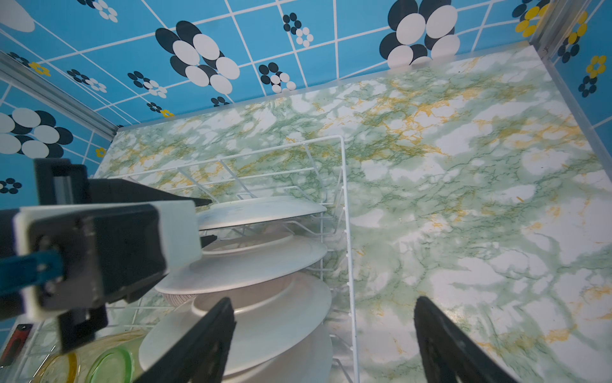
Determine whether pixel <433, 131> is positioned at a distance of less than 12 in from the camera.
No.
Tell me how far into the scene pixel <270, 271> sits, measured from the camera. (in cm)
19.6 cm.
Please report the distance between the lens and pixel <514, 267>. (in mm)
275 mm.
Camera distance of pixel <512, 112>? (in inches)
14.2 in.
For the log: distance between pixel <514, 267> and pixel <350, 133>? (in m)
0.318 m.
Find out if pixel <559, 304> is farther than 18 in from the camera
No.
